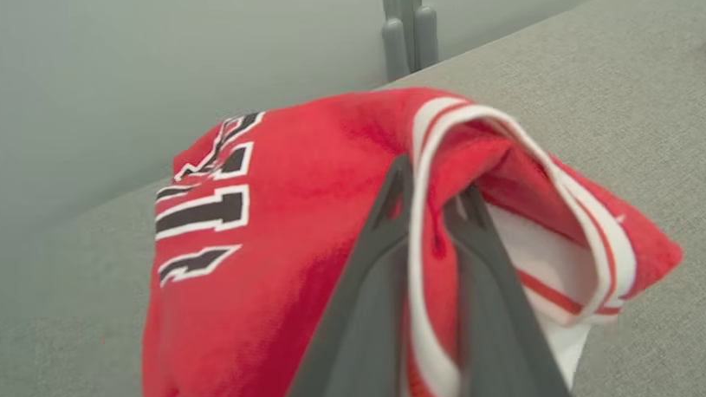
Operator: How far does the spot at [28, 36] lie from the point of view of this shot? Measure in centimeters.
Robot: 50.0 cm.
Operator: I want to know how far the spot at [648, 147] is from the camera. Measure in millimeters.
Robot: 342 mm.
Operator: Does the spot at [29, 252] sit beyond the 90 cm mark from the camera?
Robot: No.
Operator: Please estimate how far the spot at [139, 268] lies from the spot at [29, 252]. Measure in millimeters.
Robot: 116 mm.
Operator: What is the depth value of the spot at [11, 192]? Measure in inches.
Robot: 26.1 in.
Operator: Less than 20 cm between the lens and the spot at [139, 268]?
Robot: No.
